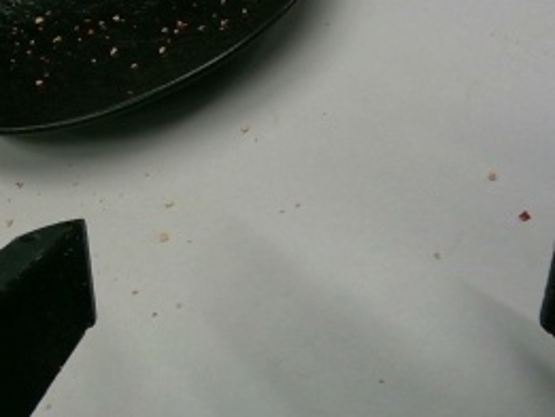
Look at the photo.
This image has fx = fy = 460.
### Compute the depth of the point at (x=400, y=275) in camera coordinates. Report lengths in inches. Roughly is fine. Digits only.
5

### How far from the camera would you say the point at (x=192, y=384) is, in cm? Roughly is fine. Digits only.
12

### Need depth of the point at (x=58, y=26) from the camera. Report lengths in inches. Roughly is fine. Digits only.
9

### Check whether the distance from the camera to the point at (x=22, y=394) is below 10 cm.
Yes

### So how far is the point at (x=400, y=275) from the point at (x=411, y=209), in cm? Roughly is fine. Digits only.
2

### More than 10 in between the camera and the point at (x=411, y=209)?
No

